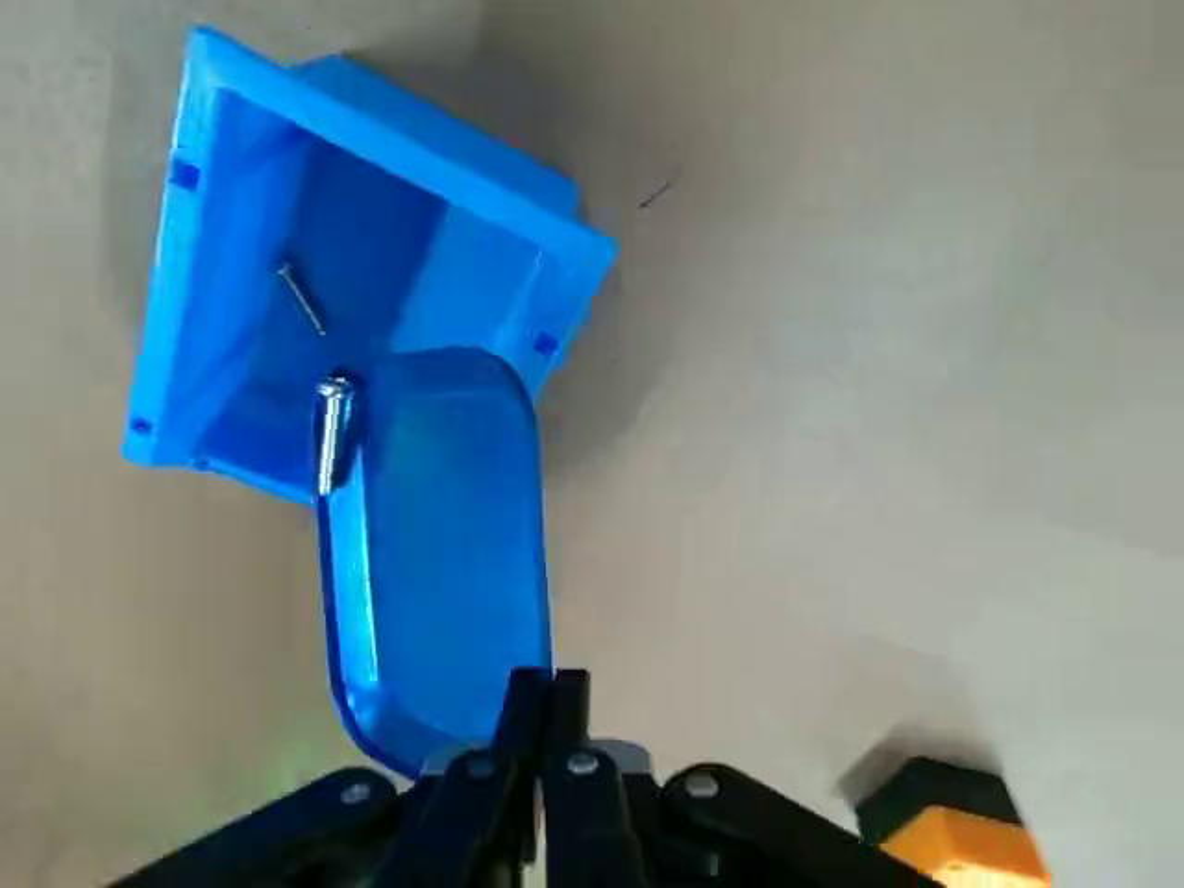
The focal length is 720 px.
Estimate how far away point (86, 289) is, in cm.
28.7
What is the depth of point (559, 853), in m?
0.081
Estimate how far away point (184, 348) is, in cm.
22.1
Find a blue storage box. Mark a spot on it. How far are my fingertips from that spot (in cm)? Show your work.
Where the fingertips would meet: pixel (555, 698), depth ≈ 15.6 cm
Blue storage box: pixel (426, 235), depth ≈ 26.7 cm
Forward = object depth - fingertip depth = 26.7 - 15.6 = 11.1 cm
Right of the fingertips ≈ -5.4 cm
Down from the fingertips ≈ -13.4 cm
Straight-line distance = √(forward² + right² + down²) = √(11.1² + (-5.4)² + (-13.4)²) = 18.2 cm
